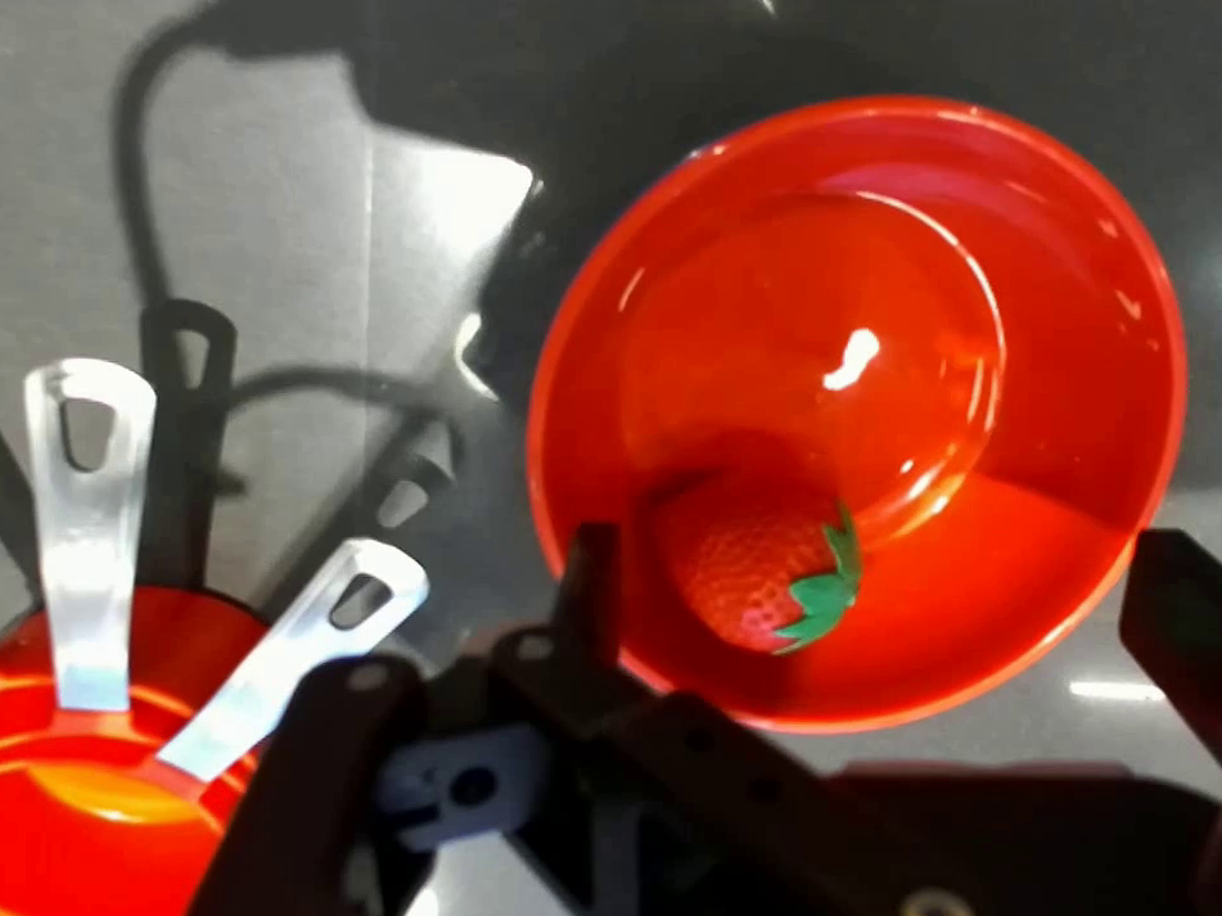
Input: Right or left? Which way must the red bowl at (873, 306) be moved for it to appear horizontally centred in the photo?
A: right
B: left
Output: B
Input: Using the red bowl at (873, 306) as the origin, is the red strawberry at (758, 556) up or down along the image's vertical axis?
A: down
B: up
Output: A
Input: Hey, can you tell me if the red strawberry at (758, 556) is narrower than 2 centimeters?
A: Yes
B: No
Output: B
